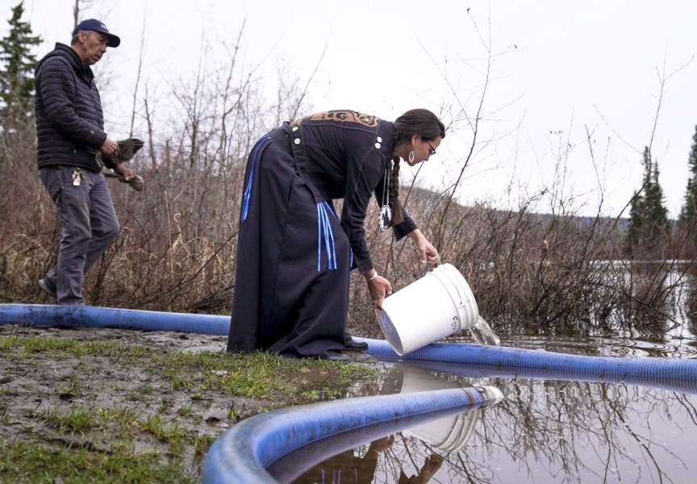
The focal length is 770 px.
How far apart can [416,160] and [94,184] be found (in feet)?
8.24

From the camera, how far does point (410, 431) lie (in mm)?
3139

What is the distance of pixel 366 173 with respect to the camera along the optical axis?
4133 mm

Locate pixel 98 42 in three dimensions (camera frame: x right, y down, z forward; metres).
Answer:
(-1.75, -1.40, 5.39)

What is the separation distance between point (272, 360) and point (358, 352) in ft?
2.91

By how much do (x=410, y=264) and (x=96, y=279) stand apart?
2.80 meters

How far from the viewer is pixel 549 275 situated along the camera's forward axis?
690 cm

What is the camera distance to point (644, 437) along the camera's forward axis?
320 centimetres

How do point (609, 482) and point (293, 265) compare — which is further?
point (293, 265)

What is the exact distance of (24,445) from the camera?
7.70ft

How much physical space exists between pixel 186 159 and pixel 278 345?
19.4 ft

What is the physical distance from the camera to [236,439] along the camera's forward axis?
217 cm

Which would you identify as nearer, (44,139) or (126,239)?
(44,139)

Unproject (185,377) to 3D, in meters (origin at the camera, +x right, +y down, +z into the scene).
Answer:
(-0.77, 0.64, 3.62)

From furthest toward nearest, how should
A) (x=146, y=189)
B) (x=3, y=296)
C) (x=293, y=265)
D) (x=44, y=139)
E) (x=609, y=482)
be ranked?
(x=146, y=189) → (x=3, y=296) → (x=44, y=139) → (x=293, y=265) → (x=609, y=482)

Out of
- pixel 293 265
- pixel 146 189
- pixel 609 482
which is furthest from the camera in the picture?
pixel 146 189

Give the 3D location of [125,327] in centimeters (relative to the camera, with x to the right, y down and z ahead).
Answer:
(-162, 62, 556)

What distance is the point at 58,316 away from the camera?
538 cm

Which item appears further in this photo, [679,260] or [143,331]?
[679,260]

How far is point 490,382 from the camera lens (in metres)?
4.28

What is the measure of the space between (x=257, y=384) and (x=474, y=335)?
2.19 m

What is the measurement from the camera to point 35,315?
5.34 m

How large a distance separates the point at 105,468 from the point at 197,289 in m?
4.61
